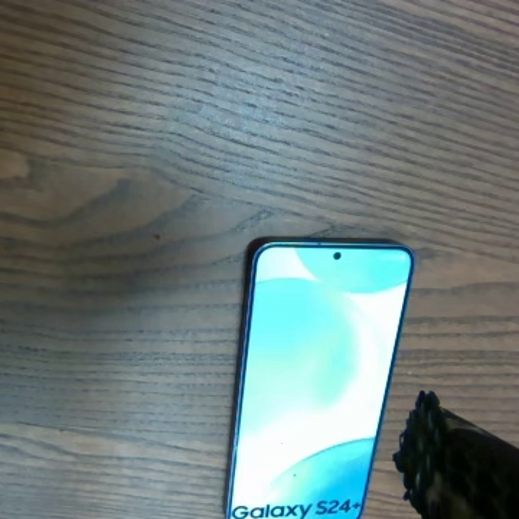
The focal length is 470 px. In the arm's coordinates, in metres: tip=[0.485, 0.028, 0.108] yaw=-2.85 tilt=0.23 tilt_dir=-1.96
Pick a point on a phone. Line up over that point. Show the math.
Phone: pixel (327, 286)
Where the gripper would land: (149, 268)
Gap right in the picture ≈ 0.078 m
Gap up in the picture ≈ -0.008 m
Picture right, in the arm's axes = (cos(yaw), sin(yaw)) = (cos(-2.85), sin(-2.85)) = (-0.958, -0.287)
Picture up, in the arm's axes = (-sin(yaw), cos(yaw)) = (0.287, -0.958)
Move = gap right × picture right + gap up × picture up = 0.078 × (-0.958, -0.287) + (-0.008) × (0.287, -0.958) = (-0.077, -0.015) m
Target = tip + move = (0.485, 0.028) + (-0.077, -0.015) = (0.408, 0.013) m
Length of the move = √((-0.077)² + (-0.015)²) = 0.078 m
Lined up already (within 0.02 m)? 0.078 ≥ 0.02, so no
